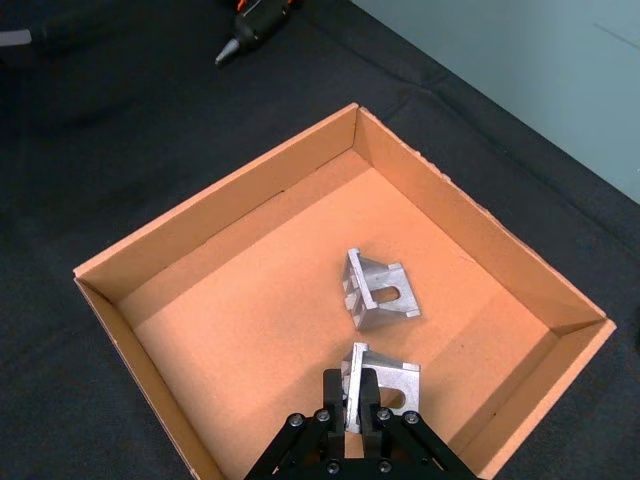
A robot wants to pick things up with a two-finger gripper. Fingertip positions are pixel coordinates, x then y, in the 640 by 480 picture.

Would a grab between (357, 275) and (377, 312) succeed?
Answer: No

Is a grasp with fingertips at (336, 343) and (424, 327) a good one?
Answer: No

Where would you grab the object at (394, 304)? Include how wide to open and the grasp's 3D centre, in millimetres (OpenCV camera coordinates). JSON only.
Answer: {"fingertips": [[308, 298], [429, 290]], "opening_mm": 71, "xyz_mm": [29, 31, 229]}

